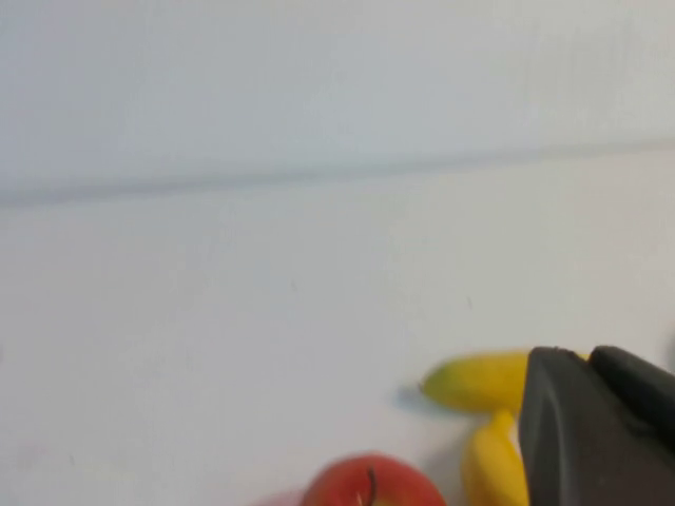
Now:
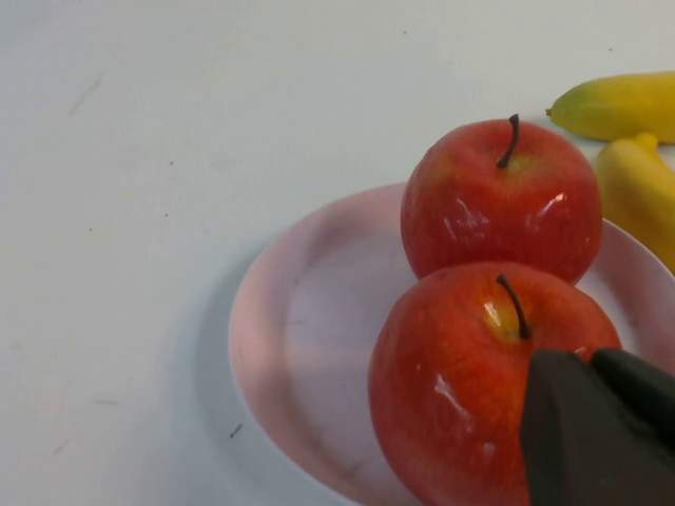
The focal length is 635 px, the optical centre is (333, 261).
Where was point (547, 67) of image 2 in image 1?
[419, 329]
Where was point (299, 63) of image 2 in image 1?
[198, 329]
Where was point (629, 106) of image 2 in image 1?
[484, 387]
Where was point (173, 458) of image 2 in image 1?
out of view
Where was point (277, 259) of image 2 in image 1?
out of view
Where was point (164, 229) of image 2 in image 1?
out of view
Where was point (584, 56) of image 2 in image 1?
[449, 316]
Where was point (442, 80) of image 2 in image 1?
[329, 346]
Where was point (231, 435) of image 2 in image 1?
out of view
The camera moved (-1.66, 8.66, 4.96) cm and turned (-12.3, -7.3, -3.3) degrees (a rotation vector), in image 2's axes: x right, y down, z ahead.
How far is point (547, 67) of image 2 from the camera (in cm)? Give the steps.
In image 1: (419, 329)
Lens distortion: small
Without the rotation = (419, 329) rotated by (12.3, 7.3, 3.3) degrees = (503, 199)
Shift in y = 199 - 67 = 132 px
Pixels from centre = 199 - 261 = -62 px
Depth = (focal length · move down - pixels from centre · move ahead) / shift = (635 · 8.66 - (-62) · 4.96) / 132 = (5499.1 - (-307.52)) / 132 = 5806.62 / 132 = 44.0 cm
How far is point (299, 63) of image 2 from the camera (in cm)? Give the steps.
In image 1: (198, 329)
Lens distortion: small
Without the rotation = (198, 329) rotated by (12.3, 7.3, 3.3) degrees = (281, 187)
Shift in y = 187 - 63 = 124 px
Pixels from centre = 187 - 261 = -74 px
Depth = (focal length · move down - pixels from centre · move ahead) / shift = (635 · 8.66 - (-74) · 4.96) / 124 = (5499.1 - (-367.04)) / 124 = 5866.14 / 124 = 47.3 cm
